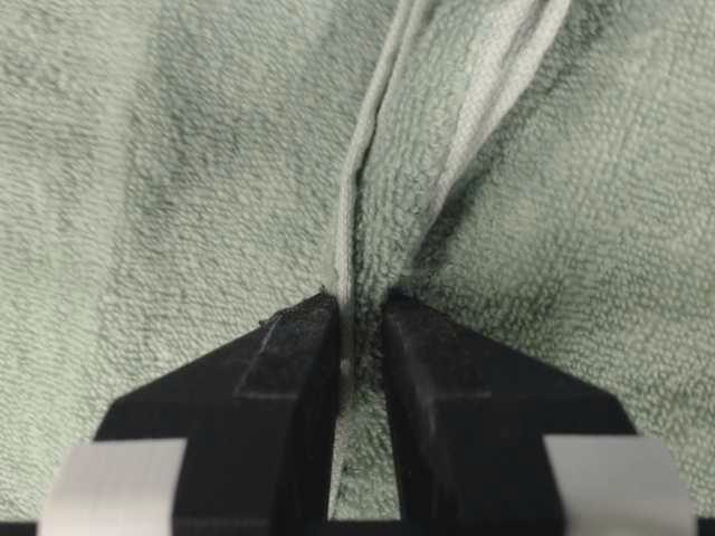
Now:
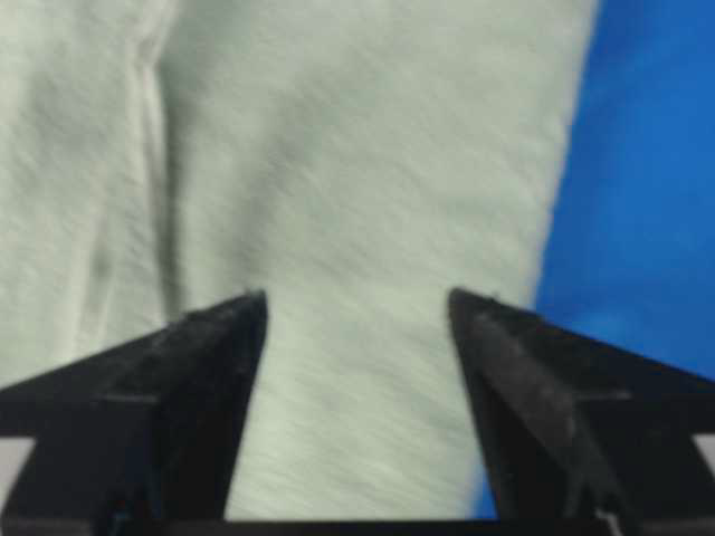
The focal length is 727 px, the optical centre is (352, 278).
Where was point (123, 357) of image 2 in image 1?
on the gripper
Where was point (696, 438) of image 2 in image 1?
on the gripper
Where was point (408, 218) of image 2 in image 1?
out of view
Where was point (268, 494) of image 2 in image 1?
out of view
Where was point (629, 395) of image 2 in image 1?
on the gripper
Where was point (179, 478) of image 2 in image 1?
on the gripper
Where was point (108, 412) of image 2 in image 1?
on the gripper
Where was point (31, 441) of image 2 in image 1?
on the gripper
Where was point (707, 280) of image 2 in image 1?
out of view
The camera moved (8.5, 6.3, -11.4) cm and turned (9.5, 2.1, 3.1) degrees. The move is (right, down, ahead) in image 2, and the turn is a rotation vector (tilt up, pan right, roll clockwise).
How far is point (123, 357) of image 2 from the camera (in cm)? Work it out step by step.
Match in image 1: it moves with the camera, so can't triangulate
Estimated depth ≈ 10.5 cm
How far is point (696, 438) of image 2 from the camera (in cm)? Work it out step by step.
Match in image 1: it moves with the camera, so can't triangulate
Estimated depth ≈ 7.9 cm
